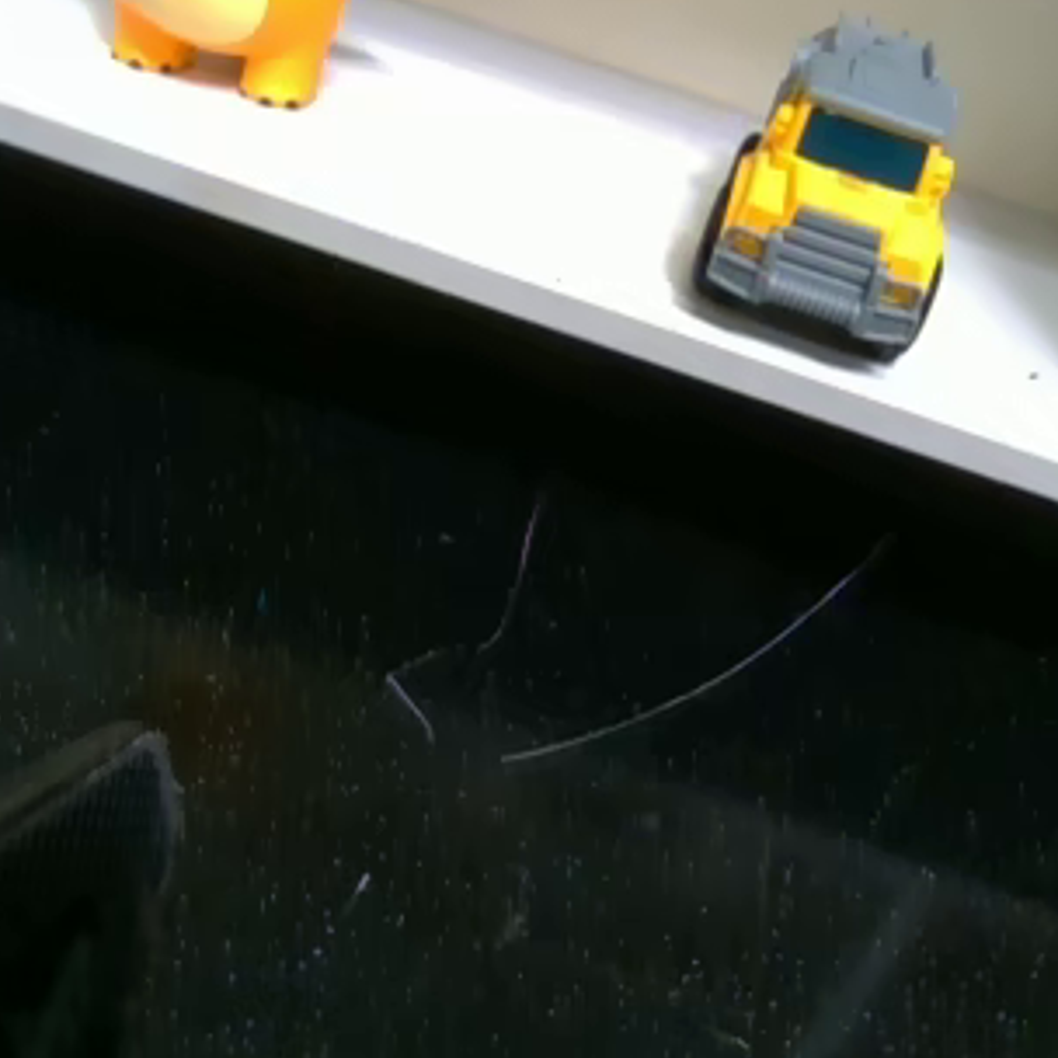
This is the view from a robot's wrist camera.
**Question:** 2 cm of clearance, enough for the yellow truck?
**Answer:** no

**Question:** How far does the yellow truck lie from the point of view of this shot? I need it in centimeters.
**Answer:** about 28.3 cm

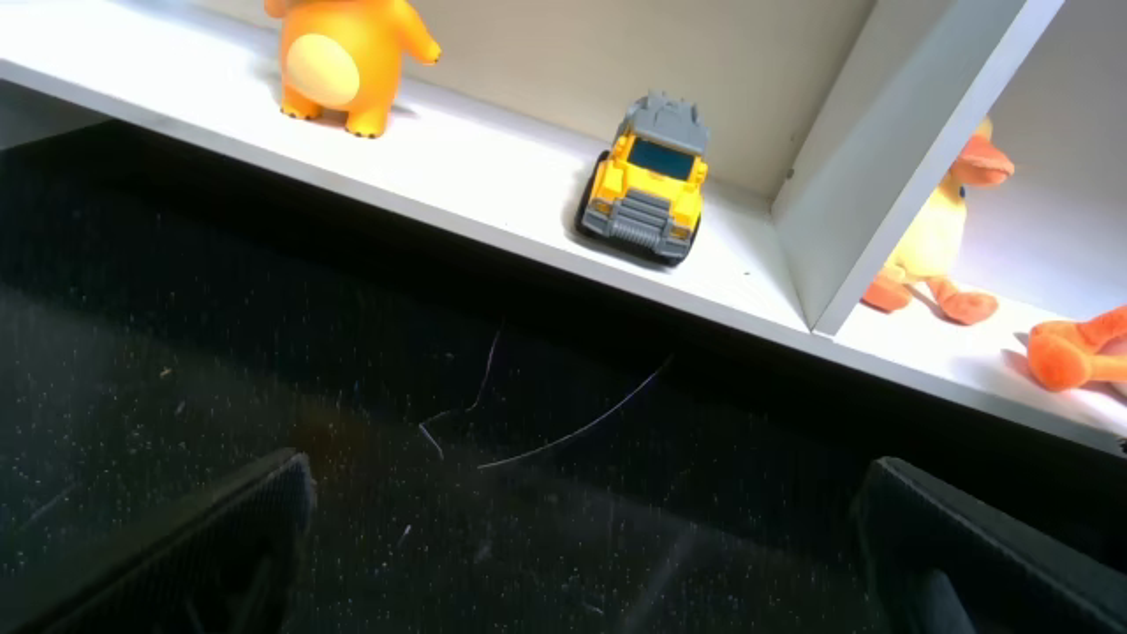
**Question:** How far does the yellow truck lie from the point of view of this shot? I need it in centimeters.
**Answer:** about 28.3 cm

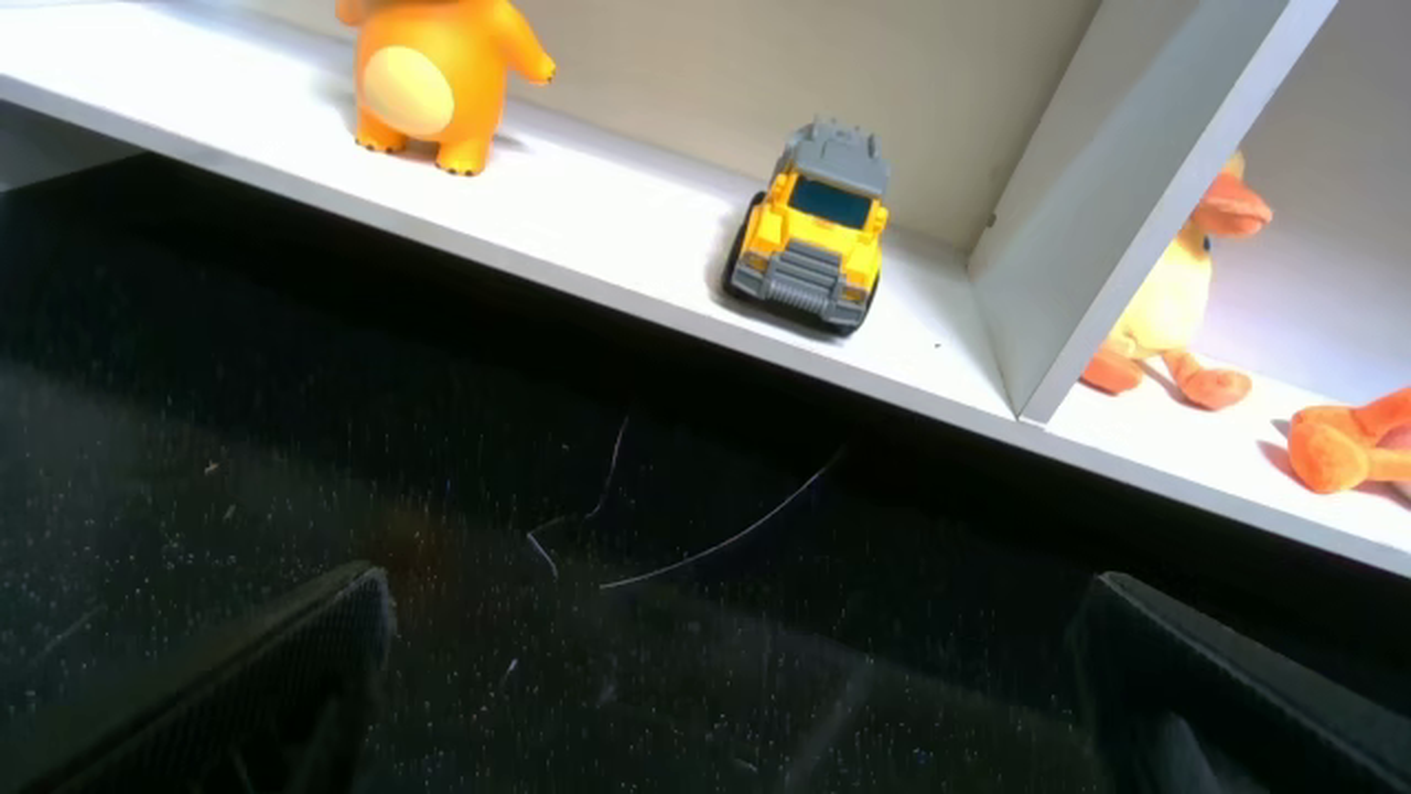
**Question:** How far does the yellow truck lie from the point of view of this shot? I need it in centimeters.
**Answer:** about 28.4 cm

